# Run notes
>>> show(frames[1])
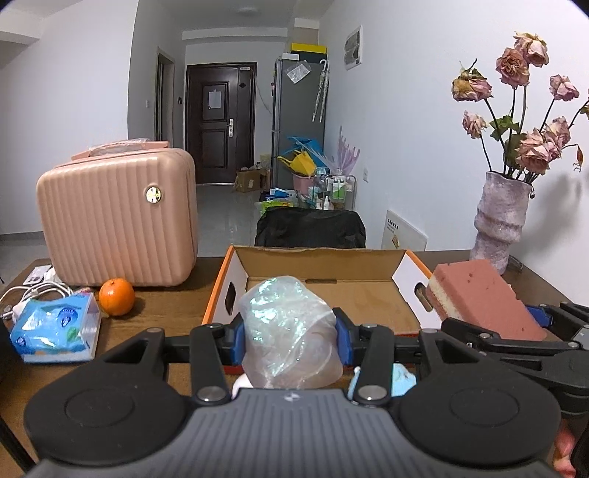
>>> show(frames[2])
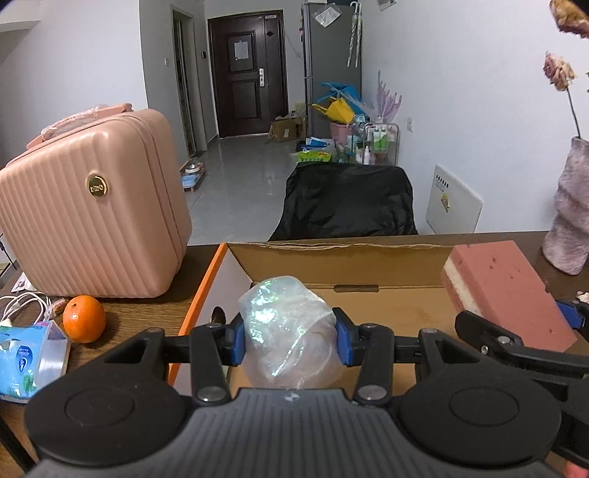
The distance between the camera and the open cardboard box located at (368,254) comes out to 31 cm.
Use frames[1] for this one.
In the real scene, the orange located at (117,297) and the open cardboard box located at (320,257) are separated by 35 cm, point to point.
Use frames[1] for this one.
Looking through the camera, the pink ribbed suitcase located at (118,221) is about 38 cm away.
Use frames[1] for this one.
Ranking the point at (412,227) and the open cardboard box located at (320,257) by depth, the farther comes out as the point at (412,227).
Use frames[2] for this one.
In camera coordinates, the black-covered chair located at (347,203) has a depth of 106 cm.
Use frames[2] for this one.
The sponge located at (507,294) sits 13 cm from the camera.
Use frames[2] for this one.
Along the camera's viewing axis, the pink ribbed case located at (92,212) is 24 cm out.
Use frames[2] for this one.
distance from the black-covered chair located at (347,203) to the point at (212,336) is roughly 101 cm
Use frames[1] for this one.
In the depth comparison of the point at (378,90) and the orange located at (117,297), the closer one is the orange located at (117,297).
